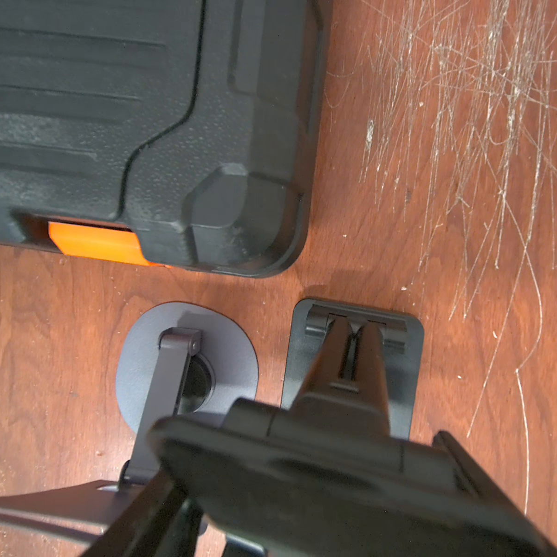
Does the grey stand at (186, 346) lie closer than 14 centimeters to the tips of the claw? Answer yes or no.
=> Yes
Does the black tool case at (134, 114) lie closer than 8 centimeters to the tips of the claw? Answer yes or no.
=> No
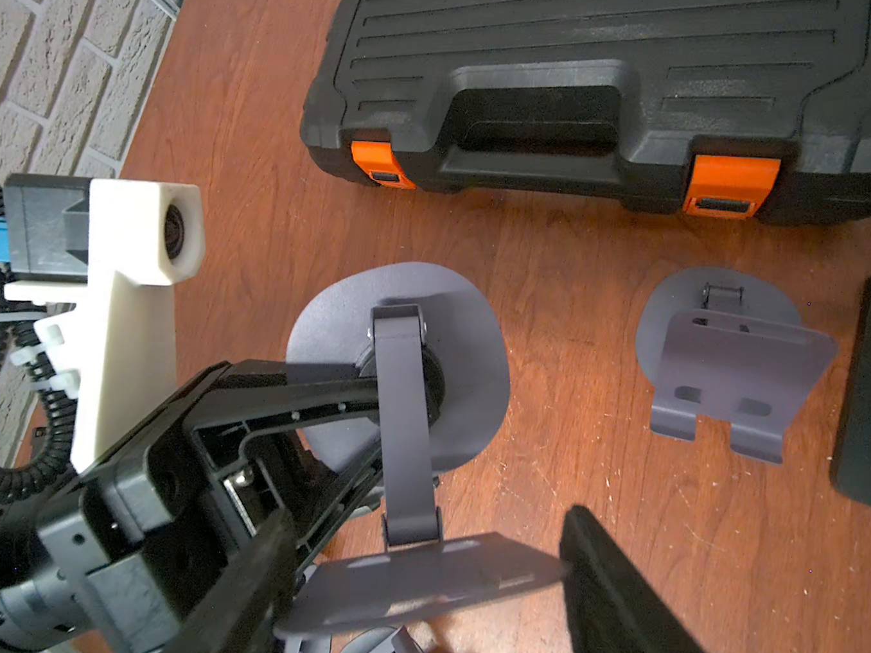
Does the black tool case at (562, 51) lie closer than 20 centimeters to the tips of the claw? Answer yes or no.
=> No
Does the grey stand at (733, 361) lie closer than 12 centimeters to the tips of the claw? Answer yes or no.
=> No
